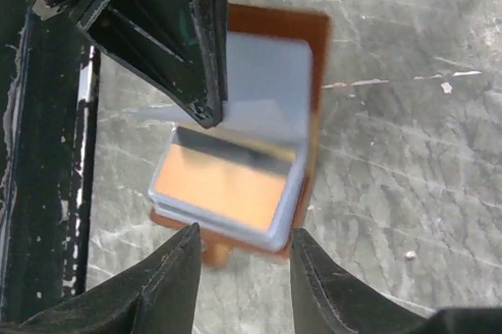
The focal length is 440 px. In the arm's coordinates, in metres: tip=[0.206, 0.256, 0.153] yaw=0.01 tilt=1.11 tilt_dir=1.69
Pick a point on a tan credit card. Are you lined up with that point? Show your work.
Tan credit card: at (223, 175)
Spot straight below the gripper: (299, 261)
Gap right in the picture ≈ -0.045 m
Gap up in the picture ≈ 0.053 m
Picture right, in the arm's axes = (cos(yaw), sin(yaw)) = (cos(0.01), sin(0.01)) = (1.000, 0.010)
Picture up, in the arm's axes = (-sin(yaw), cos(yaw)) = (-0.010, 1.000)
Move = gap right × picture right + gap up × picture up = -0.045 × (1.000, 0.010) + 0.053 × (-0.010, 1.000) = (-0.046, 0.053) m
Goal = tip + move = (0.206, 0.256) + (-0.046, 0.053) = (0.160, 0.309) m
Distance to move = √((-0.046)² + 0.053²) = 0.070 m
Lined up (within 0.02 m)? 0.070 ≥ 0.02, so no
